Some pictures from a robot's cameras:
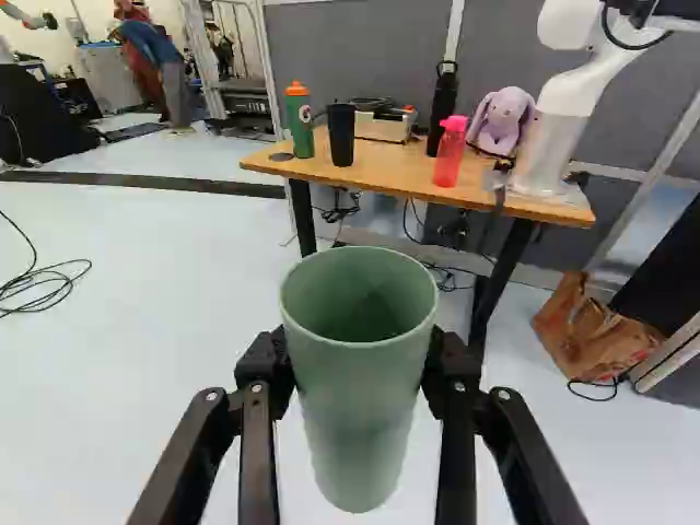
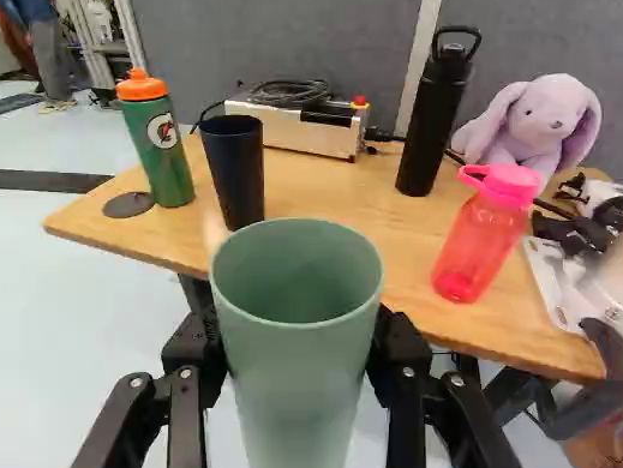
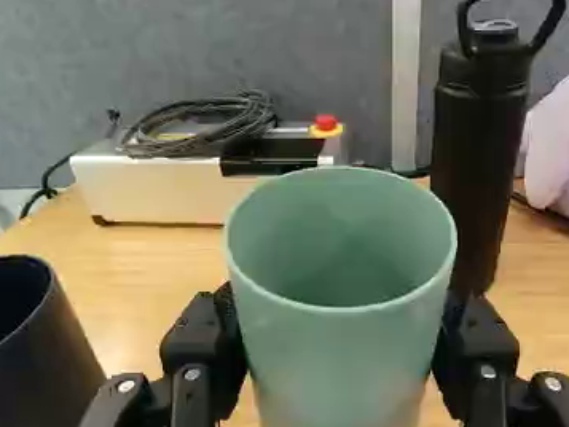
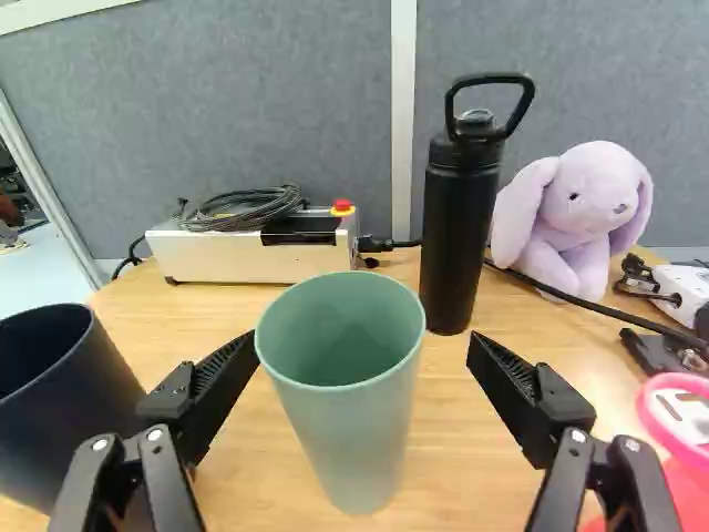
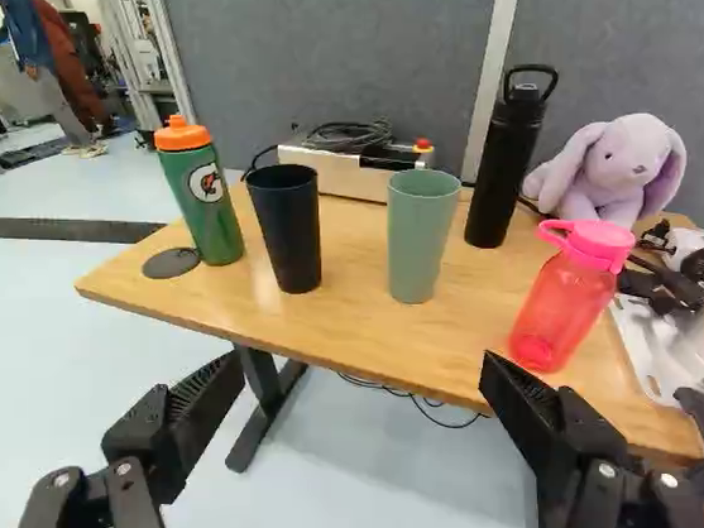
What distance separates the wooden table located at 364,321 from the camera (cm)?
39.4cm
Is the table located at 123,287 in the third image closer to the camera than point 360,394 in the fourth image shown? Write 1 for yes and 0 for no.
0
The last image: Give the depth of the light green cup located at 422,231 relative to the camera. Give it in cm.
35.0cm
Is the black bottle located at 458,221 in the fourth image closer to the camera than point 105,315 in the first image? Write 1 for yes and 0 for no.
1
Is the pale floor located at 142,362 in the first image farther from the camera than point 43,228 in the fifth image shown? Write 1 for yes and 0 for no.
0
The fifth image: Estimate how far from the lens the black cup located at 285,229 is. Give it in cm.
37.4cm
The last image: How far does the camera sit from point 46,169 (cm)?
293.4cm
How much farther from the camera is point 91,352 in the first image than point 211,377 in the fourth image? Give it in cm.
90.0cm
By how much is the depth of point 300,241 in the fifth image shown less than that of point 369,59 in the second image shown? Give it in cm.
34.5cm
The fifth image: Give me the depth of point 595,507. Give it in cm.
8.1cm
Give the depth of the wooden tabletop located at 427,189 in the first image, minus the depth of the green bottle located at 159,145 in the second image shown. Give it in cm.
26.9cm
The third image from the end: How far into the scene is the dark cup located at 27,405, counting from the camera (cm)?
17.9cm
